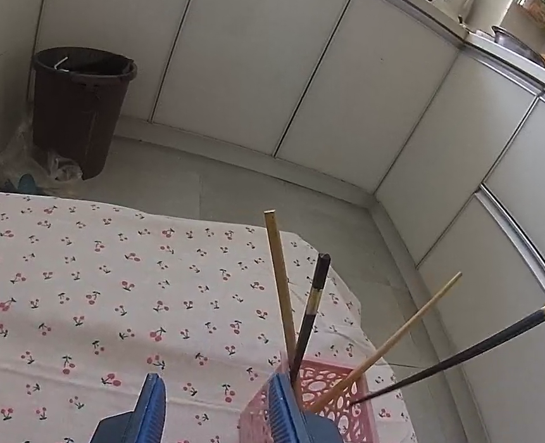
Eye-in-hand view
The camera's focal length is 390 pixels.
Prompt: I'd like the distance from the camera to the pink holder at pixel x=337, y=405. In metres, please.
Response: 0.297 metres

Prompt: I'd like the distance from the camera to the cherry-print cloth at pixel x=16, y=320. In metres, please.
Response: 0.293 metres

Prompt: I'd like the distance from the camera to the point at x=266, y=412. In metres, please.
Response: 0.275 metres

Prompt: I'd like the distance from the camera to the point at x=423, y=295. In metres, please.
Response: 1.068 metres

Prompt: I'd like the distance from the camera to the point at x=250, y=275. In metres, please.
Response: 0.475 metres

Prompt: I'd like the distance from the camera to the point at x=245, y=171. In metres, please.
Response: 1.286 metres

